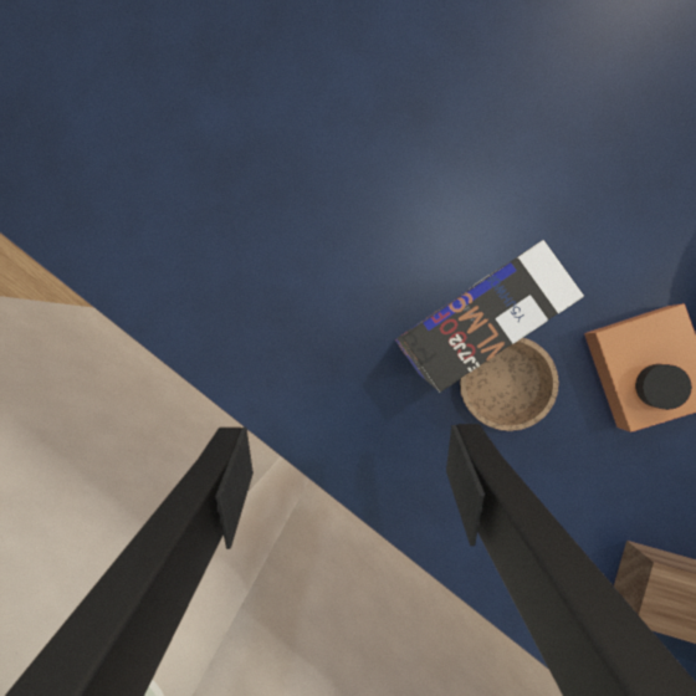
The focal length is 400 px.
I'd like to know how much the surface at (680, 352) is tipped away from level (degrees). 0 deg.
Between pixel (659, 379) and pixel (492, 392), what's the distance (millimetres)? 111 millimetres.
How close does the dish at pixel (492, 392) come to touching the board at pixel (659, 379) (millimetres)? 37 millimetres.
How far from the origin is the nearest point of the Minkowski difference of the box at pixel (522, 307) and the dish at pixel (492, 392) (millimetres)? 6 millimetres.
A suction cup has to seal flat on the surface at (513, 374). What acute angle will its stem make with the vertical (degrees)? 0 deg.
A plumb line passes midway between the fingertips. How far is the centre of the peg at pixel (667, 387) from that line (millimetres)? 211 millimetres.
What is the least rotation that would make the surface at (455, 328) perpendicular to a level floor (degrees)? 90 deg.
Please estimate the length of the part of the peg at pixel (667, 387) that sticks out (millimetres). 9 millimetres.
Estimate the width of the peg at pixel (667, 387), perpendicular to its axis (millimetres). 32 millimetres.
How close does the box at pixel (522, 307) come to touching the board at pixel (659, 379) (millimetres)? 61 millimetres.
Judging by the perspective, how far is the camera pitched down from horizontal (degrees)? 85 deg.
